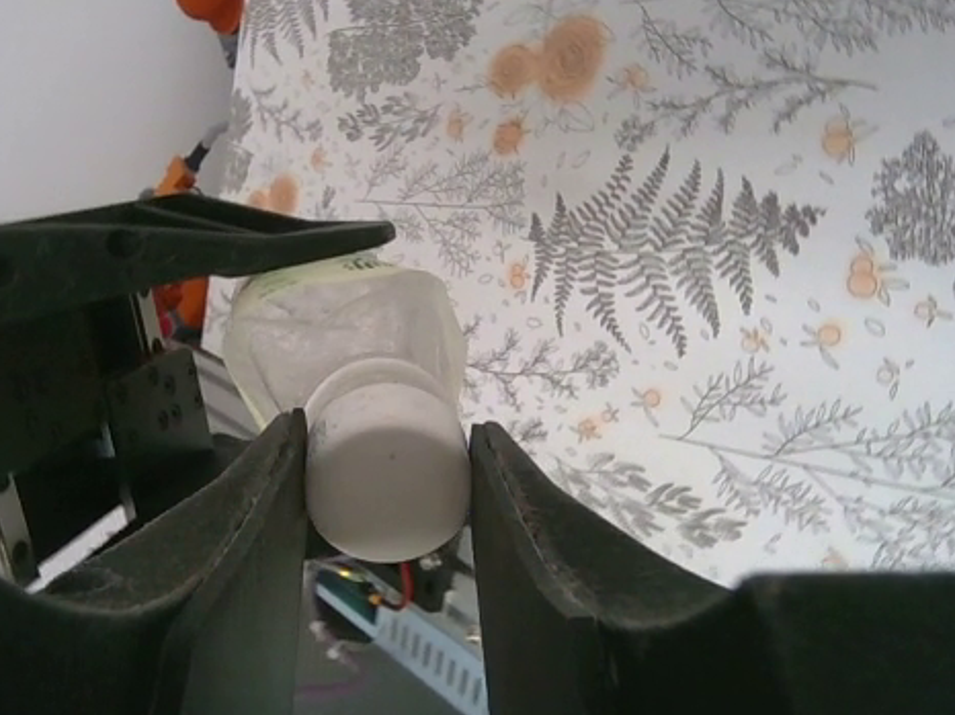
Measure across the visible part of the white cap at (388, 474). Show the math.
Real size: about 3.6 cm
Opposite edges: (388, 359), (388, 562)
Apparent size = 562 - 359 = 203 px
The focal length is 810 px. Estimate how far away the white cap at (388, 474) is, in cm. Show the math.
Depth = focal length * real size / apparent size = 810 * 3.6 / 203 = 14.4 cm
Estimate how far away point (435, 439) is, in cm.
13.3
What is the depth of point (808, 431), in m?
0.342
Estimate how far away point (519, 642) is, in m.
0.092
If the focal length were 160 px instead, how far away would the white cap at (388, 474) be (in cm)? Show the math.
Depth = focal length * real size / apparent size = 160 * 3.6 / 203 = 2.8 cm
